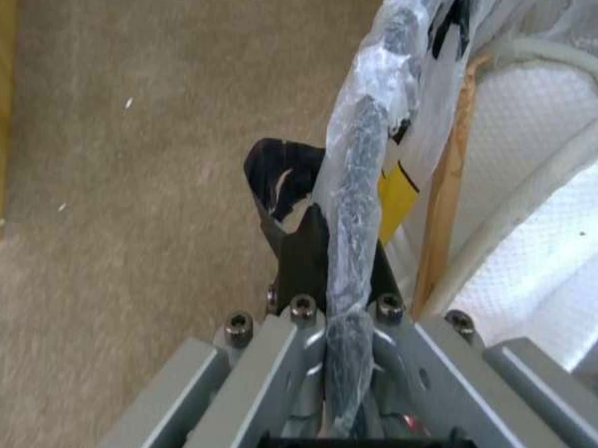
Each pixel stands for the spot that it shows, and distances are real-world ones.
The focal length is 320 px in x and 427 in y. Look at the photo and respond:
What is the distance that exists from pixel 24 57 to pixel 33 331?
35.9 cm

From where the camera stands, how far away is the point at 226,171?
490 mm

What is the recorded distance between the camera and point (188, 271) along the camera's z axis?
432 mm

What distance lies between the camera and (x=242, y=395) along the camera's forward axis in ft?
0.224

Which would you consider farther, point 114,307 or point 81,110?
point 81,110

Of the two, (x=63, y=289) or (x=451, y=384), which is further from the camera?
(x=63, y=289)

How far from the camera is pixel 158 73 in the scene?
0.540m

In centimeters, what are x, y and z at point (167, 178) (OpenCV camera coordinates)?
(-19.3, -5.1, 47.3)

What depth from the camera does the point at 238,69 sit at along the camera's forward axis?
56.0 cm

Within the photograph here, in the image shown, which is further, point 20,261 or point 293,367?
point 20,261

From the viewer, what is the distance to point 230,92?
1.772 feet

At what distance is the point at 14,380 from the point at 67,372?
56 mm

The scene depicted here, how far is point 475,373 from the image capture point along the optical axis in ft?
0.232

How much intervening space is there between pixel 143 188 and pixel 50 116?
18.1cm

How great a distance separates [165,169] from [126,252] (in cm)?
10.7

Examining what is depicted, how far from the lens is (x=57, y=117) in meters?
0.490

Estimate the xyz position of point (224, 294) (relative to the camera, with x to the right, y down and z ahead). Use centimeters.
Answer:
(-10.0, 7.1, 42.8)
